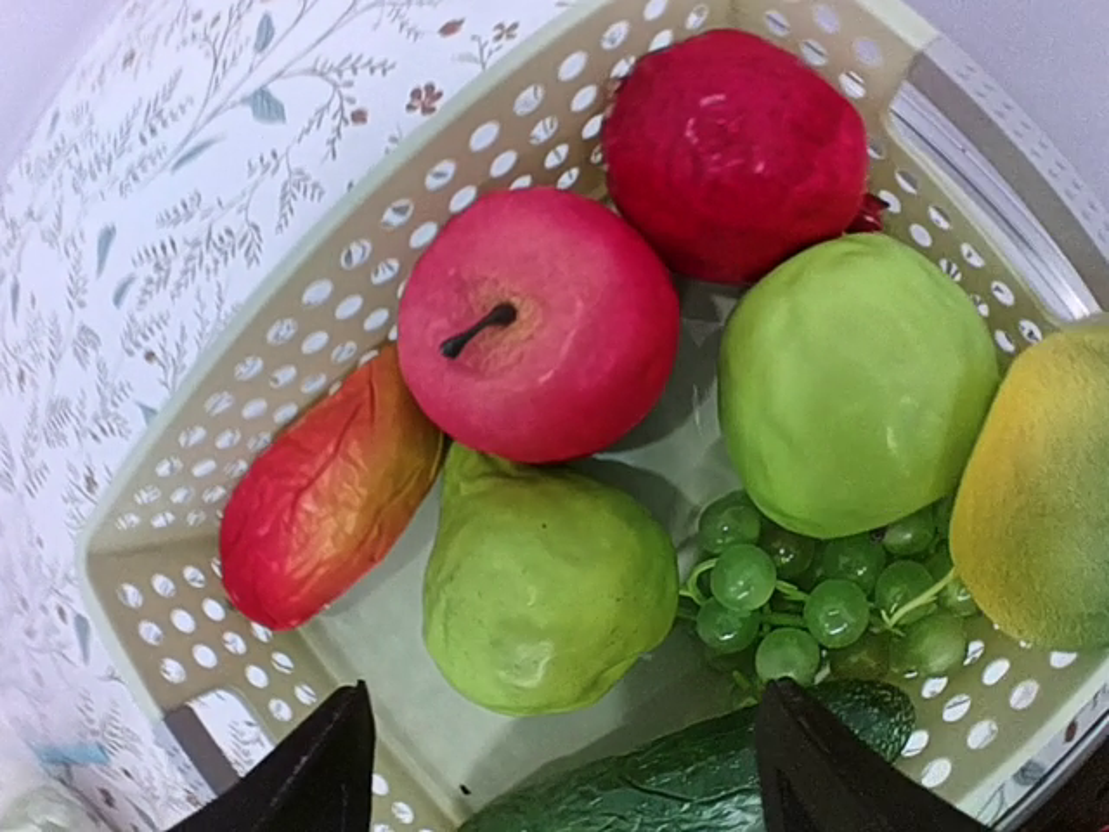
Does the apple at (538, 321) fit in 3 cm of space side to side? nope
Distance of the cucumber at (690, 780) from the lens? 12.9 cm
